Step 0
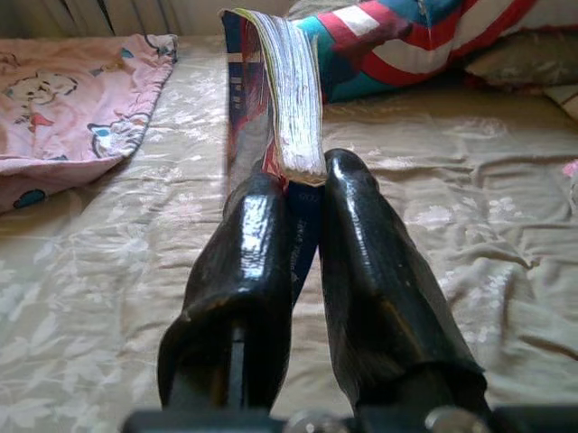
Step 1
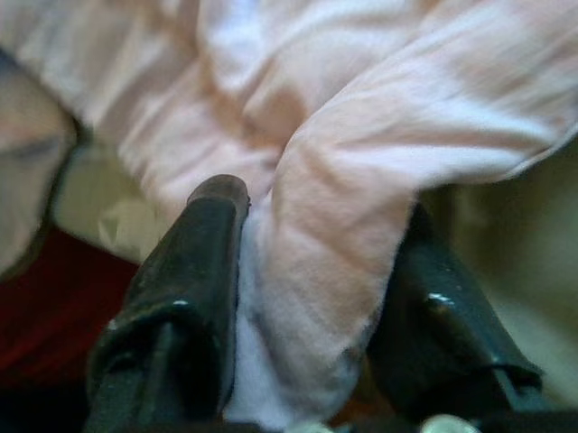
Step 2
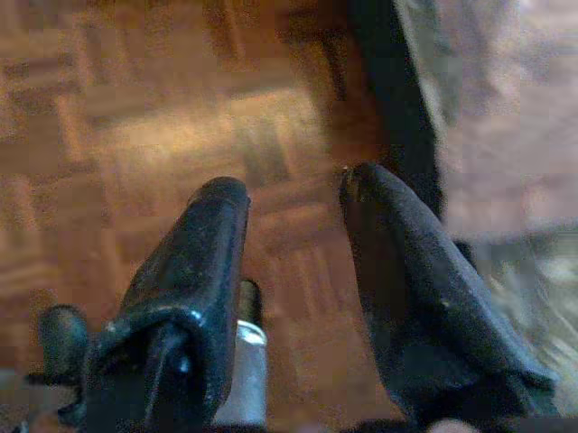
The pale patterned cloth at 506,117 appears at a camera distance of 13.6 in.
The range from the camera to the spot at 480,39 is 13.8 in.
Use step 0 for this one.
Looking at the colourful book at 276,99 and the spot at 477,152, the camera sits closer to the colourful book at 276,99.
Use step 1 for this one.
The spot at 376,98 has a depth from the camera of 2.7 in.
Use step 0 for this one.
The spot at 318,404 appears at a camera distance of 15.4 in.
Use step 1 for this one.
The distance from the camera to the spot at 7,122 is 6.6 in.
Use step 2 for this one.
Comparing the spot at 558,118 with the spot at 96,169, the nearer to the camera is the spot at 558,118.
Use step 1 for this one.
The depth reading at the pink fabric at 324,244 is 2.5 in.
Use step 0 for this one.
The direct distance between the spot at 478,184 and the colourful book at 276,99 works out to 26.3 in.
